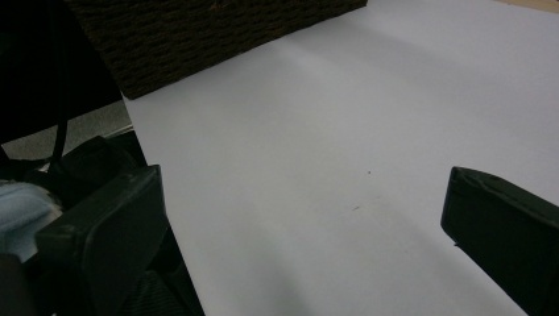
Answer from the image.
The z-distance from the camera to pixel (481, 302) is 15.2 cm.
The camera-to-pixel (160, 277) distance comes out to 18.5 cm.
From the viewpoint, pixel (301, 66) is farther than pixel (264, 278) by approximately 16.9 cm.
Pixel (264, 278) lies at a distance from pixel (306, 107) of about 17.3 cm.
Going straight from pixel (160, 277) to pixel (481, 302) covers 18.9 cm.
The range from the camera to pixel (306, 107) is 29.1 cm.
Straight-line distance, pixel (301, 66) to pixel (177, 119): 15.8 cm.
